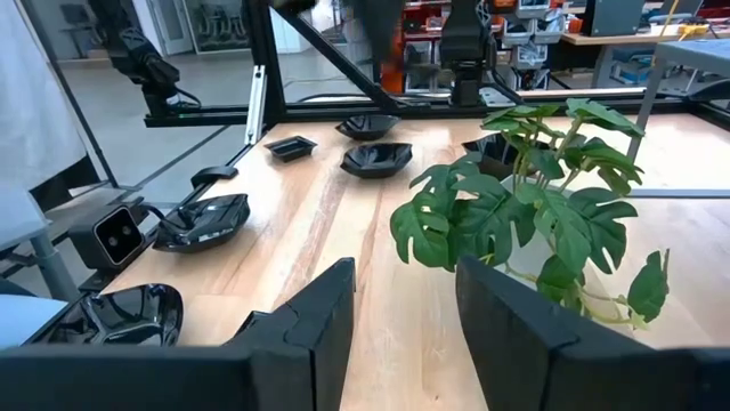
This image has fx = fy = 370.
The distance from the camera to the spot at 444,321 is twenty-seven centimetres.
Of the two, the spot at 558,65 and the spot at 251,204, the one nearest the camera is the spot at 251,204.
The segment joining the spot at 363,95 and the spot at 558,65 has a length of one hundred seventy-seven centimetres.
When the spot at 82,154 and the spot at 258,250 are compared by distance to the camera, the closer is the spot at 258,250.
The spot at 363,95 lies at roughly seventy-two centimetres from the camera.
